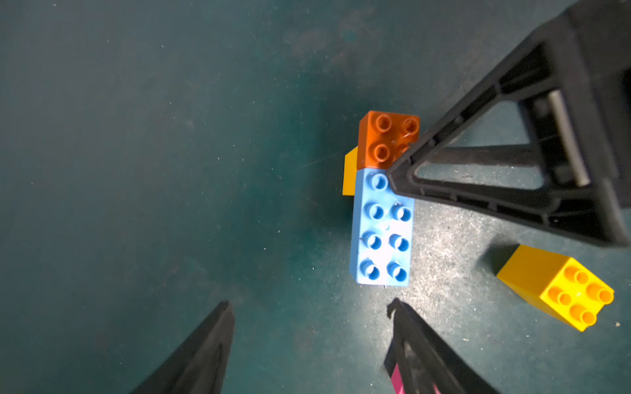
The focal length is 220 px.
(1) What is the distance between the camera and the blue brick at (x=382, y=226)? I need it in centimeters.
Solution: around 12.8cm
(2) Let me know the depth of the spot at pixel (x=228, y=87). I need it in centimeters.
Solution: around 19.5cm
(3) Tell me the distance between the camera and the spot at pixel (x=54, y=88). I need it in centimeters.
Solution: around 20.7cm
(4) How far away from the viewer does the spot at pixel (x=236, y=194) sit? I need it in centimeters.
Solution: around 19.2cm
